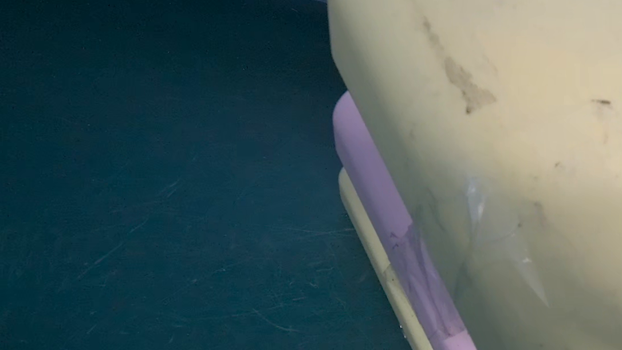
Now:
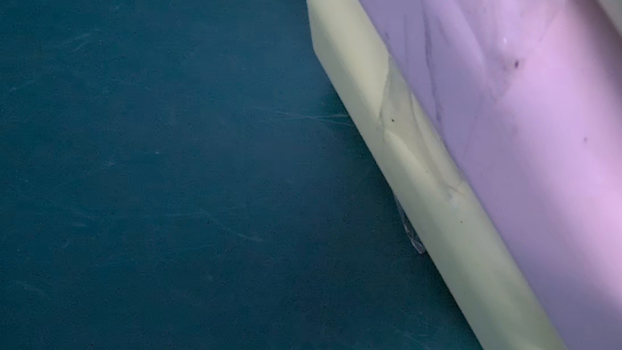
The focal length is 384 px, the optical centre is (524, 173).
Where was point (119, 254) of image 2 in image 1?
[203, 345]
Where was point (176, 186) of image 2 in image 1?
[237, 294]
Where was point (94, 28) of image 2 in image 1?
[179, 177]
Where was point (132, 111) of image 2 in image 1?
[207, 240]
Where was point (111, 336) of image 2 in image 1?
out of view
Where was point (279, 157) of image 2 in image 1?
[305, 267]
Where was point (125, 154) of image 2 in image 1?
[203, 272]
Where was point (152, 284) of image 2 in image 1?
out of view
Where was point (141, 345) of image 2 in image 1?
out of view
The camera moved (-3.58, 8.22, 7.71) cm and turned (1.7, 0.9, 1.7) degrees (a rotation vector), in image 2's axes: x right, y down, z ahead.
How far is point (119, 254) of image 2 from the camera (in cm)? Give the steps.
Match in image 1: (203, 345)
Lens distortion: small, but non-square pixels can throw off triangulation
Estimated depth: about 15.6 cm
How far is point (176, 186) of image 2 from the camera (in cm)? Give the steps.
Match in image 1: (237, 294)
Lens distortion: small, but non-square pixels can throw off triangulation
Estimated depth: about 17.2 cm
